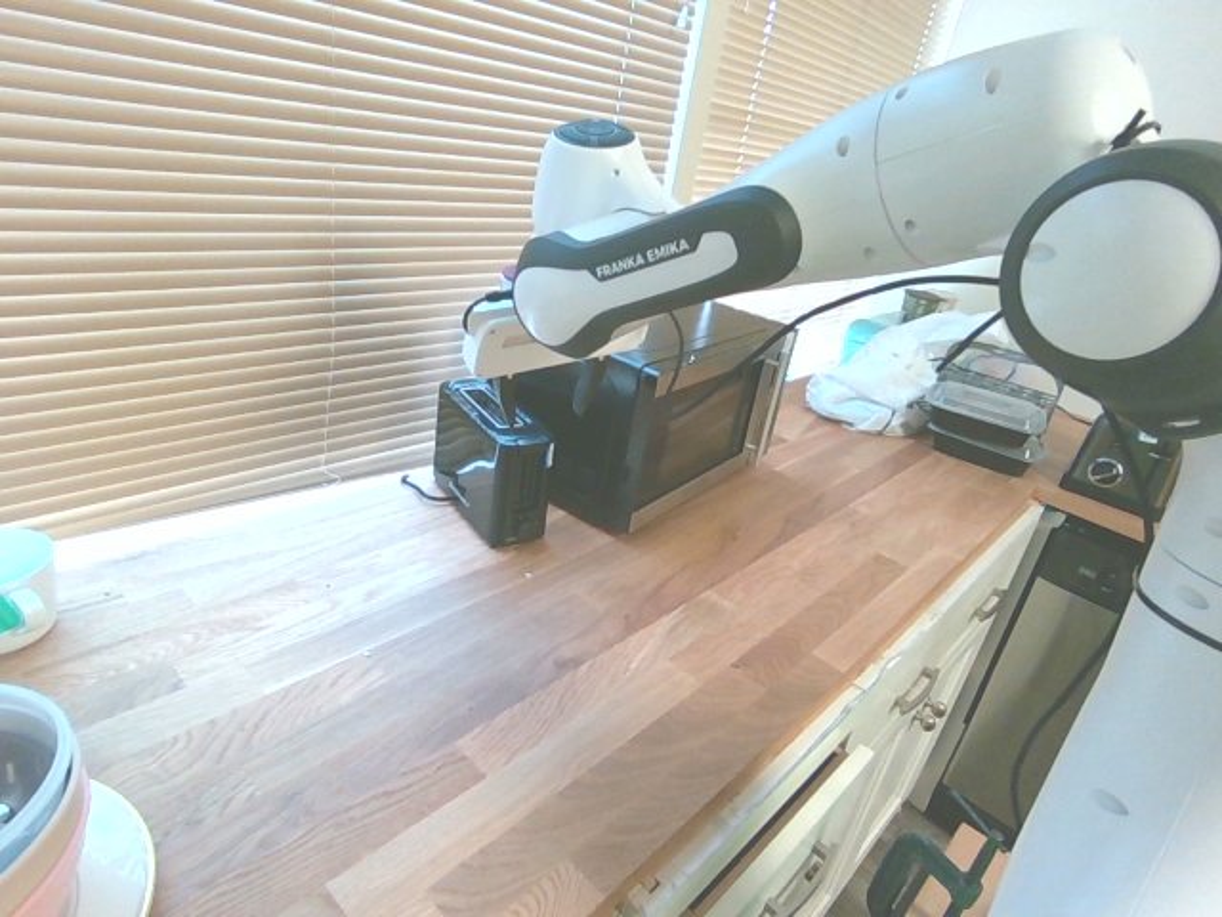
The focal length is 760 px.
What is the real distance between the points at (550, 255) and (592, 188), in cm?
10.2
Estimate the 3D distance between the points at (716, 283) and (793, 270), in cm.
4.8
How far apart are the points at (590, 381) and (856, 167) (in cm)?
46.9
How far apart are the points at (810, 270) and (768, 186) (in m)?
0.057
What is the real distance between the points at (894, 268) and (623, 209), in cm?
24.9
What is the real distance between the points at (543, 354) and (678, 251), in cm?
31.8
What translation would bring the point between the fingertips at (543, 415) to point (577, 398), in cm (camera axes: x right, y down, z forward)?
4.0, -2.0, 0.2
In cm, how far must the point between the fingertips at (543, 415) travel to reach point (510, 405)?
6.4
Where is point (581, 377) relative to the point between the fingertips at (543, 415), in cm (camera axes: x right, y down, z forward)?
4.5, -4.2, -2.1
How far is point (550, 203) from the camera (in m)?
0.650
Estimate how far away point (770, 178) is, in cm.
45.6
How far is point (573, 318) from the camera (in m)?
0.569
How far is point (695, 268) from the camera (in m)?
0.491
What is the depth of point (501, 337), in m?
0.743
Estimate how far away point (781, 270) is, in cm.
46.7
